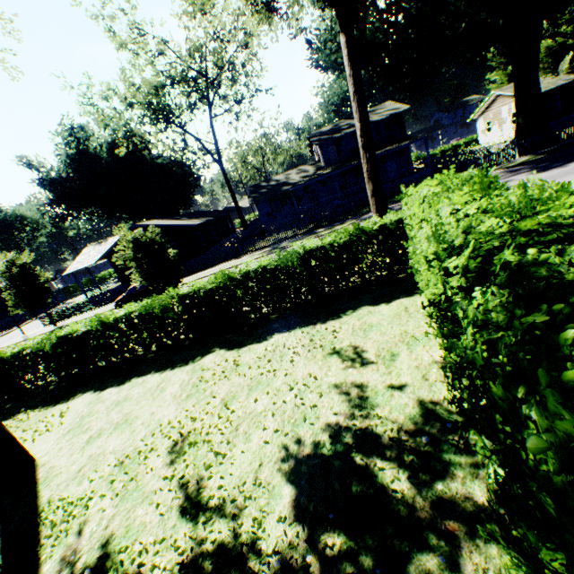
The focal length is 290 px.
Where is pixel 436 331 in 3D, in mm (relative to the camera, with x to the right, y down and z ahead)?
(2085, 620, 4008)

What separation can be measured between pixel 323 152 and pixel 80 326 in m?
32.7

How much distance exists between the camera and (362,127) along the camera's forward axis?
12109 mm

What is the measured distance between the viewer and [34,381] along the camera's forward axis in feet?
40.5

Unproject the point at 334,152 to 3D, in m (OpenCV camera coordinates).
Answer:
(5.96, -16.66, 35.66)

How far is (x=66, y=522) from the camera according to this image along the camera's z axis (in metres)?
5.36

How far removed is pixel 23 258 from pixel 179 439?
30788 millimetres

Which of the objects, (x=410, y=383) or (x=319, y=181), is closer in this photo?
(x=410, y=383)

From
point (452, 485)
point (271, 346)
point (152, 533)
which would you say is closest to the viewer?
point (452, 485)

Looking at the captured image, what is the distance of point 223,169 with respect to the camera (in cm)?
4359

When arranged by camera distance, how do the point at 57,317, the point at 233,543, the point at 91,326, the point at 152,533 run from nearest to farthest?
1. the point at 233,543
2. the point at 152,533
3. the point at 91,326
4. the point at 57,317

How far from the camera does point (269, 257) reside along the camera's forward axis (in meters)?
11.1

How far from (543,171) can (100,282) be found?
74445mm

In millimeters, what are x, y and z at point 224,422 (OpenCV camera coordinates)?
(-1395, 3040, 6422)

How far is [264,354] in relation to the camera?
8.52 metres

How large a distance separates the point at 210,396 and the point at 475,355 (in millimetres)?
6798

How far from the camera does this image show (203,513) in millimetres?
4613

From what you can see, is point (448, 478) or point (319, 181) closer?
point (448, 478)

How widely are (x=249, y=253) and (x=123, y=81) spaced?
104 ft

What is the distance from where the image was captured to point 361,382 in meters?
6.10

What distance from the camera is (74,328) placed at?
1145 cm

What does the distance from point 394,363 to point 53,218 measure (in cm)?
5824

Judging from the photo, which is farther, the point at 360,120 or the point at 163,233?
the point at 163,233
